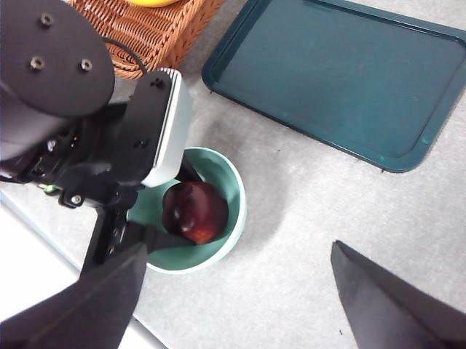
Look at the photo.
The approach-axis offset between the TCP and the bowl at (231, 191) is twenty centimetres.
